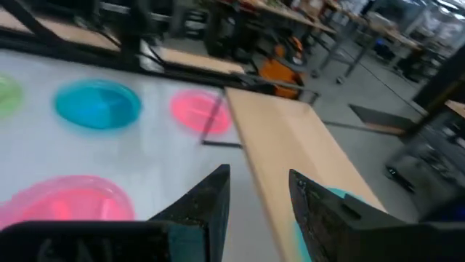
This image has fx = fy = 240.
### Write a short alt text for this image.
Blurry wrist-camera view of a black gripper above a table with pink, teal and green round items.

### Can you tell how far the point at (291,145) is from the camera? Tell me briefly.
It's 365 millimetres away.

### In which direction and by how much should the end effector translate sideways to align with the point at (291,145)? Tell me briefly.
Close to 80 millimetres to the right.

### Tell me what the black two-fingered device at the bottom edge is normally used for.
It is normally used for gripping and picking up objects.

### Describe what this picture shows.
A black gripper reaches over a pale tabletop with colorful round dish-like items and a light wooden board, with a blurry, cluttered room in the background.

